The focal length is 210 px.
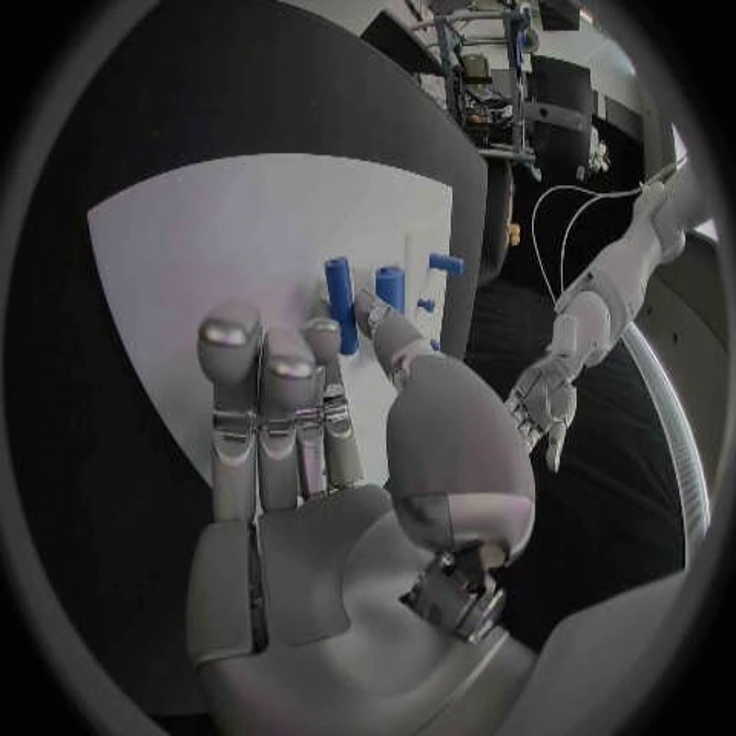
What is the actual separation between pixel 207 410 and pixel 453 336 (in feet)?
1.717

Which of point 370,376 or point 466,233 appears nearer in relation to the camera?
point 370,376

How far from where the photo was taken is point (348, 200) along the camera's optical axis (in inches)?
5.00

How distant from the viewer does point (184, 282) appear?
2.73 inches

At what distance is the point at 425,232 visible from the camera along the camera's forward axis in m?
0.221

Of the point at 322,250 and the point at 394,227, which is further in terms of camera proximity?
the point at 394,227

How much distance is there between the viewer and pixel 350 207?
130 millimetres

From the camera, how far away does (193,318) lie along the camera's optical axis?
0.253ft

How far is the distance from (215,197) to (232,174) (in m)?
0.012

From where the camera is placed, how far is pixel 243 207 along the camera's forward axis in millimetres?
80

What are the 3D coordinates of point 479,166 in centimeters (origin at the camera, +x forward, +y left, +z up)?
(37.0, -29.0, 40.0)

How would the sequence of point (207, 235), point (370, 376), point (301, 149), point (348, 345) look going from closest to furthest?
point (207, 235) < point (301, 149) < point (348, 345) < point (370, 376)

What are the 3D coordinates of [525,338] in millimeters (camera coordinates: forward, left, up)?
(1398, -1362, 193)

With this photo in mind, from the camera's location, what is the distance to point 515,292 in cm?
200.8

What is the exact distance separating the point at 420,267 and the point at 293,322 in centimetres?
17.3

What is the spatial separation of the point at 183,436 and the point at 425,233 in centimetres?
27.3

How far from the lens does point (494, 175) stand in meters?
0.891

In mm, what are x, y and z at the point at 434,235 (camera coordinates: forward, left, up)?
(244, -96, 141)

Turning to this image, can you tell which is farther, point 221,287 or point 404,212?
point 404,212

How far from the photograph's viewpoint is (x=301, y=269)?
11.6 cm

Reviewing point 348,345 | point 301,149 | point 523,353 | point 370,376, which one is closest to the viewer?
point 301,149

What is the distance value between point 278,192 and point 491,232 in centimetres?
144.6

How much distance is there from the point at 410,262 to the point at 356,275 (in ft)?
0.281
